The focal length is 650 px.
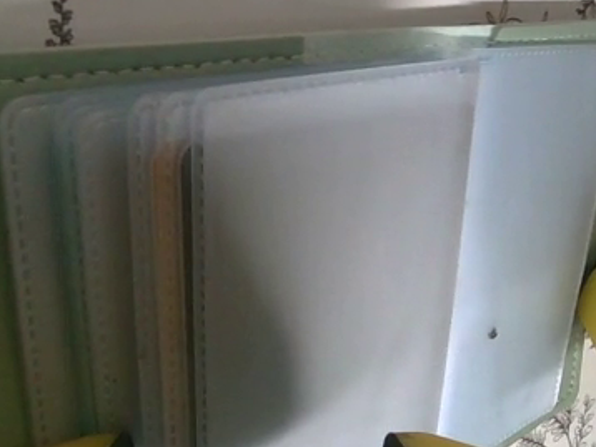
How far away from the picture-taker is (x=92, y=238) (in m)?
0.079

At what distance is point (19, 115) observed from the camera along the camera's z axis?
7.4 cm

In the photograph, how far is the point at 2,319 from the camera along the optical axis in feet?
0.263

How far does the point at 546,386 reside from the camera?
17.6 cm

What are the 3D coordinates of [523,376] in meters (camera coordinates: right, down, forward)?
(0.055, 0.038, 0.164)

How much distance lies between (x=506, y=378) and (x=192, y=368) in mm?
96

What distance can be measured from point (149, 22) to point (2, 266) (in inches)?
1.49

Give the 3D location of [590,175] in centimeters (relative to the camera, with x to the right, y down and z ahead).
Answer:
(7.0, -1.2, 16.1)

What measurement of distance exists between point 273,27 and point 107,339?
53 millimetres

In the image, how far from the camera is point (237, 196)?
0.086m

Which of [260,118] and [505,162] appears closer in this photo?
[260,118]

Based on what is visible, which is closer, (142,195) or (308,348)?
(142,195)

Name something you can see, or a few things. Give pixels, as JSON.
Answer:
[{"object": "clear sleeves", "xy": [340, 258]}]

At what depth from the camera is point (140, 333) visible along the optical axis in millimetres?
84

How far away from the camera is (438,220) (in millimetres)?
118

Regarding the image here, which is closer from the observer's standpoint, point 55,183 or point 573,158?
point 55,183

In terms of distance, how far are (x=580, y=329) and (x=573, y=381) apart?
18mm

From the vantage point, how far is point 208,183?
0.083 metres
